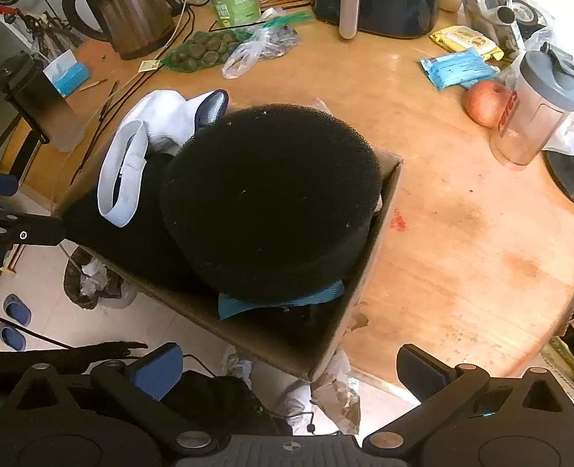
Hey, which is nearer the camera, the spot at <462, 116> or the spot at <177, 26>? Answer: the spot at <462, 116>
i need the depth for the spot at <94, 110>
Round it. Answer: 55cm
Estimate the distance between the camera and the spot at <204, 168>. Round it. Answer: 18cm
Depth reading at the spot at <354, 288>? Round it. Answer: 18cm
